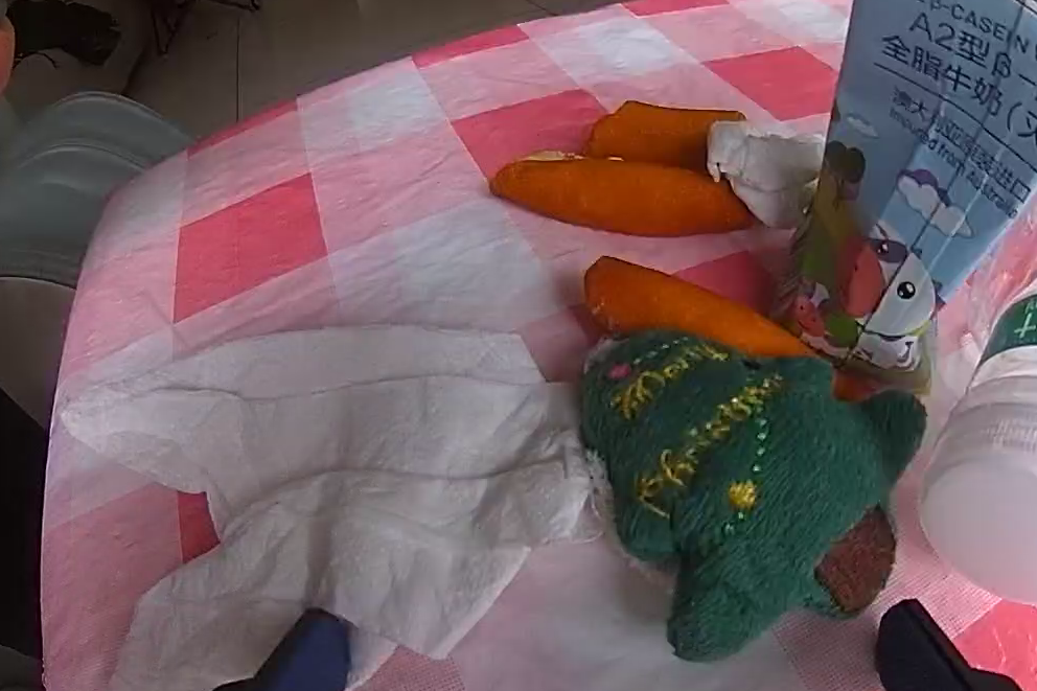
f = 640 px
what's the real distance the green knitted toy located at [755, 482] to the white tissue located at [772, 170]
8.5 cm
How far should the jaws open to grab the green knitted toy?
5.1 cm
Given the green knitted toy and the white tissue located at [772, 170], return the one closer to the camera.
the green knitted toy
